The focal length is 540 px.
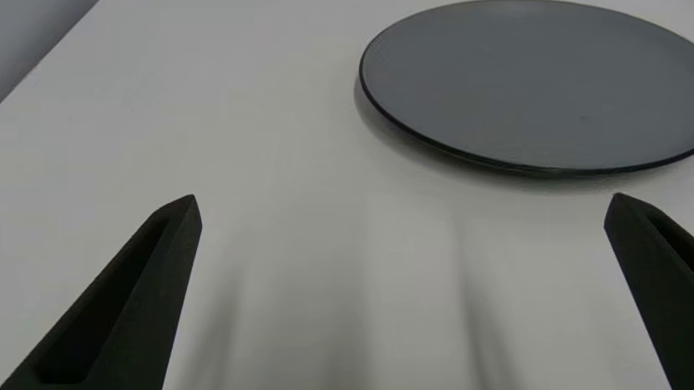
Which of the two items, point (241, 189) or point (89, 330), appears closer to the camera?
point (89, 330)

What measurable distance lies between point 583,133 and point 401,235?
0.133 meters

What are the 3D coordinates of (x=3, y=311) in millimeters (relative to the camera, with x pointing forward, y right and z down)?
(240, -152, 52)

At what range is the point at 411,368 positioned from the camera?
204 mm

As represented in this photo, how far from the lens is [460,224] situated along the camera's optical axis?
0.877ft

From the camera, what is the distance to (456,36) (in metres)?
0.407

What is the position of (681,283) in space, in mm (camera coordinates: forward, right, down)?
(91, 59, 15)

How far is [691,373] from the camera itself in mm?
87

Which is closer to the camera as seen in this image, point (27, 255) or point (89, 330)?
point (89, 330)

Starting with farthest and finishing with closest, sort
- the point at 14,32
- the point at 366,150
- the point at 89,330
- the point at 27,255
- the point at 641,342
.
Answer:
the point at 14,32 → the point at 366,150 → the point at 27,255 → the point at 641,342 → the point at 89,330

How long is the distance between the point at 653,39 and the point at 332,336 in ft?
1.036

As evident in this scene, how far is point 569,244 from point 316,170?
0.141 m

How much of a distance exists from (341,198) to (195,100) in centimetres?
15.2

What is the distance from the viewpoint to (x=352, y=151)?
1.056 ft

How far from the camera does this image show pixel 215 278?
0.814 ft

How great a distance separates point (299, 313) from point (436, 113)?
163 mm

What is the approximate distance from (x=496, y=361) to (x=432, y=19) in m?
0.289

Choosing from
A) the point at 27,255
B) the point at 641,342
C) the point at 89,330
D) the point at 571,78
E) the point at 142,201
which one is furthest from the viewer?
the point at 571,78

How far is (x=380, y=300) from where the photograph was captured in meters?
0.232

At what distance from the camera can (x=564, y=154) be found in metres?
0.294

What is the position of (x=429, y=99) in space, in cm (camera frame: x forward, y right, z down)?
(34.6, 5.3, -6.0)

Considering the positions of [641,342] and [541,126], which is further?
[541,126]

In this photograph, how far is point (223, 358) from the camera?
0.701 ft
